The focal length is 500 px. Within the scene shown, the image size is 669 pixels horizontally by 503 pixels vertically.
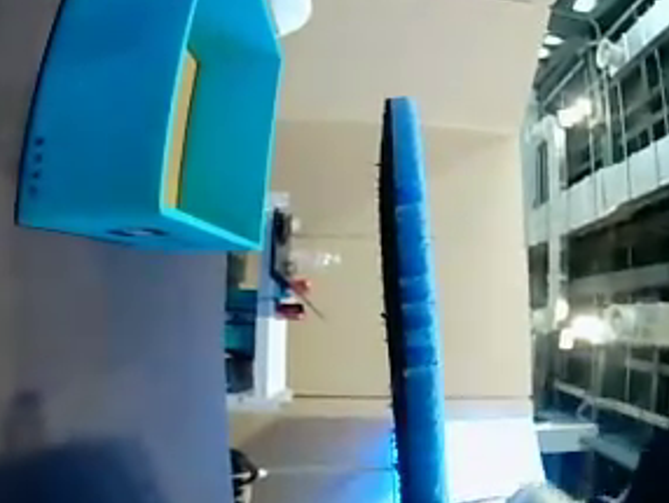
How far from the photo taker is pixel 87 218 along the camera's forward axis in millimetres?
350

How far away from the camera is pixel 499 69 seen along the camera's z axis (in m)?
2.411

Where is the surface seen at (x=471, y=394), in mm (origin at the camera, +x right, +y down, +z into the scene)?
(654, 687, 2252)

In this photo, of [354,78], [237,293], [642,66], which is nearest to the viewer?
[237,293]

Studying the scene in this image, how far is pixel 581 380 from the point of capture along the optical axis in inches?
217.38

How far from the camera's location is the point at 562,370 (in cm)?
594.5

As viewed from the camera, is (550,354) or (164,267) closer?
(164,267)

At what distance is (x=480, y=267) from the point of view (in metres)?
2.436

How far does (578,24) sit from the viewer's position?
216.34 inches

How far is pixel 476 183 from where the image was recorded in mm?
2582

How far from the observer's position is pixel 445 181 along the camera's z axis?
2.588 m

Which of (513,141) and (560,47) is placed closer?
(513,141)

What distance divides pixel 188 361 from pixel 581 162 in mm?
6357

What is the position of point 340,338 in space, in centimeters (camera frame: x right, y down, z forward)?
(2.5, 41.5, 236.8)

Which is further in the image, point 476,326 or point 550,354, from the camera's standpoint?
point 550,354

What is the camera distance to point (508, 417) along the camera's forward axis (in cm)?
212.1

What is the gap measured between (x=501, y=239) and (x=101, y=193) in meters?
2.386

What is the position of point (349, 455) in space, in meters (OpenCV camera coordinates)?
(0.049, 0.936, 2.160)

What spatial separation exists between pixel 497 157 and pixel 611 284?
11.561 feet

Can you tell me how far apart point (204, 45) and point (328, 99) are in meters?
2.081

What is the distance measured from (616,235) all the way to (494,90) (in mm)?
3657

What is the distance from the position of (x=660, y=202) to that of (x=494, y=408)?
367.8 cm

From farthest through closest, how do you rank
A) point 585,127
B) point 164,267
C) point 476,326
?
point 585,127, point 476,326, point 164,267
